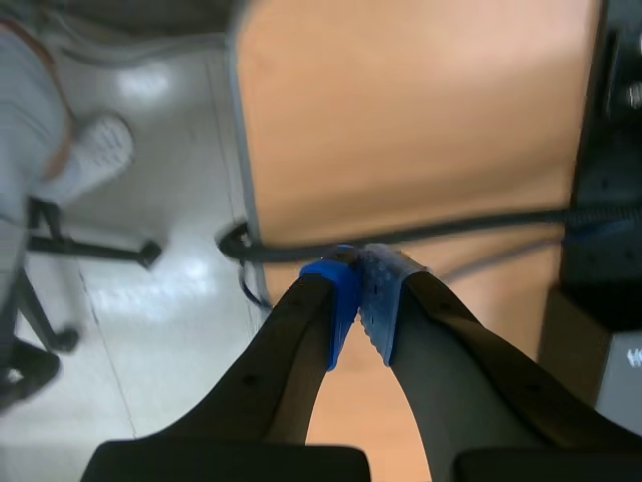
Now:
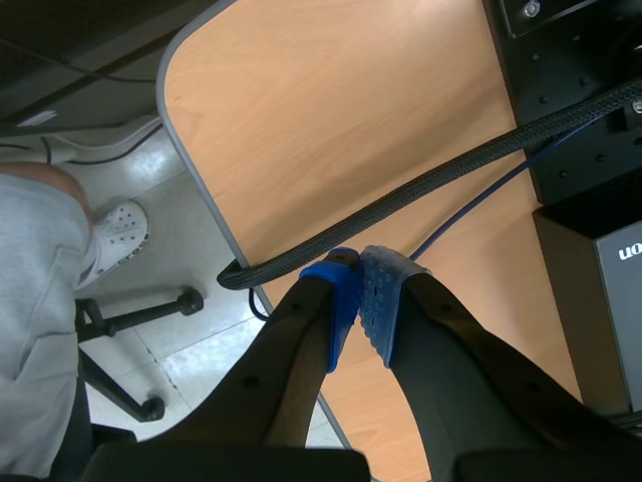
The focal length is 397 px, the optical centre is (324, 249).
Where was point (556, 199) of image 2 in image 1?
[577, 283]
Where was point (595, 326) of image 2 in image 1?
hidden
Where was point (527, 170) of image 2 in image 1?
[559, 245]
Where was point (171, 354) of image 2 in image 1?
[104, 288]
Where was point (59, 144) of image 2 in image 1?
[57, 26]
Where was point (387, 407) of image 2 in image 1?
[339, 422]
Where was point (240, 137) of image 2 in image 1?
[304, 106]
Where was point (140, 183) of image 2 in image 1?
[132, 100]
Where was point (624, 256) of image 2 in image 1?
[630, 360]
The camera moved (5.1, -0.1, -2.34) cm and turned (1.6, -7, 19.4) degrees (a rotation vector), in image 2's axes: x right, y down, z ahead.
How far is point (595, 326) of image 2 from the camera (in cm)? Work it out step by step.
Match in image 1: hidden, so can't triangulate
Depth ≈ 29.1 cm
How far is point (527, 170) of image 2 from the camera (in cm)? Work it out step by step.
Match in image 1: (559, 245)
Lens distortion: small
Without the rotation = (559, 245) rotated by (-1.6, 7, -19.4) degrees = (614, 163)
Shift in x = 614 - 527 = 87 px
Pixels from centre = 614 - 324 = 290 px
Depth = (focal length × move right - pixels from centre × move ahead) / shift = (397 × 5.1 - 290 × (-2.34)) / 87 = (2024.7 - (-678.6)) / 87 = 2703.3 / 87 = 31.1 cm
